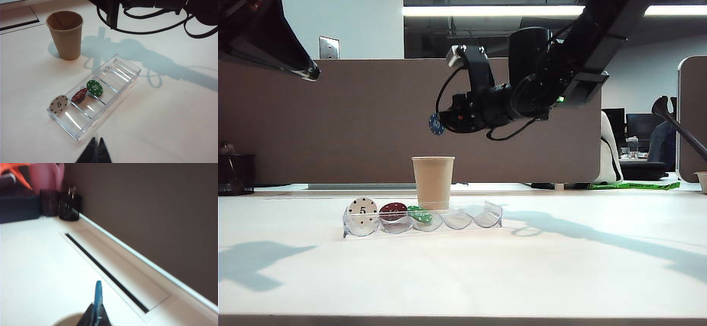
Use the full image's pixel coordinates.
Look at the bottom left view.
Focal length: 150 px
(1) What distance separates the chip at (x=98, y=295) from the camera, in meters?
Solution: 0.102 m.
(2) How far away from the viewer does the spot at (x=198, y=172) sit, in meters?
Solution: 0.292 m.
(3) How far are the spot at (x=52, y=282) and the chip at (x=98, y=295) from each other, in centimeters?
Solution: 26.0 cm.
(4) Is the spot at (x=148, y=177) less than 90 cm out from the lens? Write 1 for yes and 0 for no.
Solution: 1
